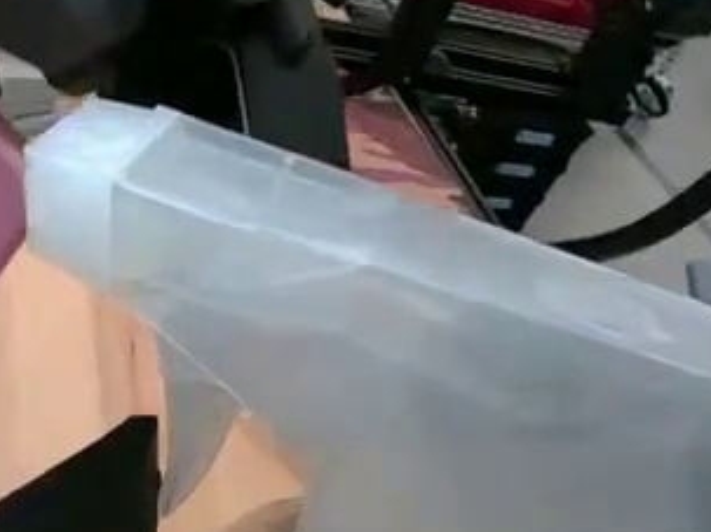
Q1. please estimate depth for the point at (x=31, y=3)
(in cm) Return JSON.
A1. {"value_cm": 11.4}

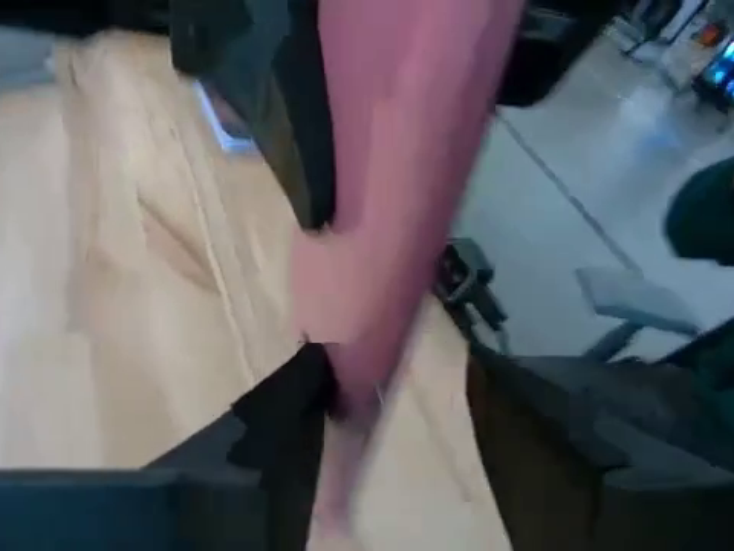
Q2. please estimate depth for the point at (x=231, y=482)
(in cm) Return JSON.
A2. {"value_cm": 4.9}

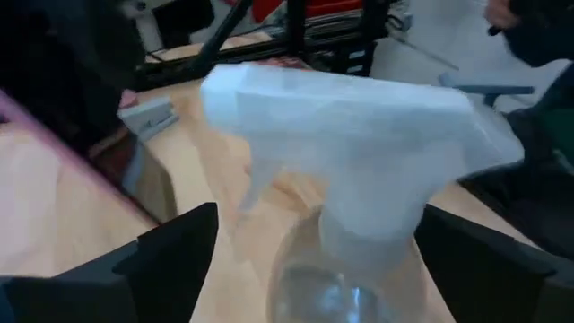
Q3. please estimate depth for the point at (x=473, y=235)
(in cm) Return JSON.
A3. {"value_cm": 7.7}

